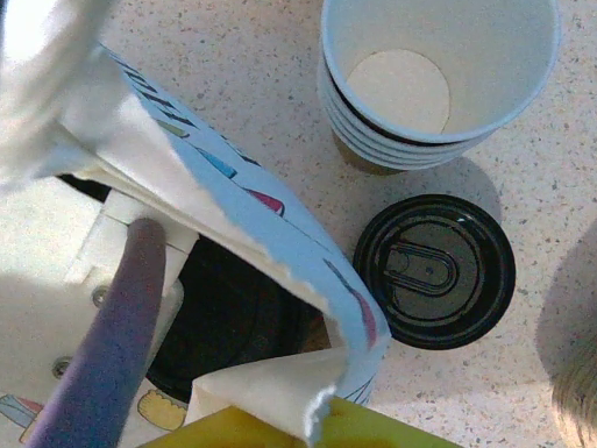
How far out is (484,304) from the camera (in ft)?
0.870

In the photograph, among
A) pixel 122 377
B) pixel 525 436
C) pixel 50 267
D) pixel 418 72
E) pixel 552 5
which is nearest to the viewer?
pixel 122 377

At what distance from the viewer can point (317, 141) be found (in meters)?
0.314

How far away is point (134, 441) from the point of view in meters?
0.203

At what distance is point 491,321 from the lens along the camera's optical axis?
10.13 inches

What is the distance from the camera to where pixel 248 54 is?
320mm

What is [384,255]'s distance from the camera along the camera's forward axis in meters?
0.275

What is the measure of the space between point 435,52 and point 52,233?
21.4cm

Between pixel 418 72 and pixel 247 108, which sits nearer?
pixel 418 72

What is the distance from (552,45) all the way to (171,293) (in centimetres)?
16.1

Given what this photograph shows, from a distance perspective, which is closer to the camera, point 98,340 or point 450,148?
point 98,340

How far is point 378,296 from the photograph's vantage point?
27.4 centimetres

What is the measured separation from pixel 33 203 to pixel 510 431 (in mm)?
311

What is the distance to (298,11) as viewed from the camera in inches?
12.70

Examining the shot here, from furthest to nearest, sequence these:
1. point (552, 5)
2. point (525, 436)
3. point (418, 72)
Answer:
point (525, 436) → point (418, 72) → point (552, 5)

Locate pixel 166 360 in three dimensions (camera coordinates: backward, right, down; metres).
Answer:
(-0.193, -0.057, 0.059)

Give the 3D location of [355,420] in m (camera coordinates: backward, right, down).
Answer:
(-0.073, 0.009, 0.032)

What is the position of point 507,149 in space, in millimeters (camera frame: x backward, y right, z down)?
(-312, 142, -50)

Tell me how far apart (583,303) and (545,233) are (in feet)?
0.172

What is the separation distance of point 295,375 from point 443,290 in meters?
0.227

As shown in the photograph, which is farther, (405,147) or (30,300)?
(405,147)

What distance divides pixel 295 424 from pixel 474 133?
13.7 cm

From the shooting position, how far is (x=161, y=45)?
0.321 meters
